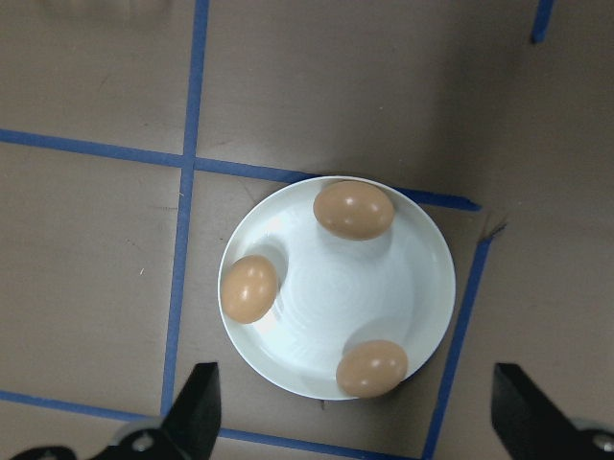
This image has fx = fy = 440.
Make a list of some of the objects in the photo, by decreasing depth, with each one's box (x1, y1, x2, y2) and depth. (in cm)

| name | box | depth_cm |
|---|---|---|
| white plate | [218, 176, 455, 400] | 36.2 |
| brown egg | [336, 340, 408, 398] | 33.7 |
| brown egg | [221, 255, 278, 324] | 32.2 |
| brown egg | [313, 181, 394, 241] | 31.1 |

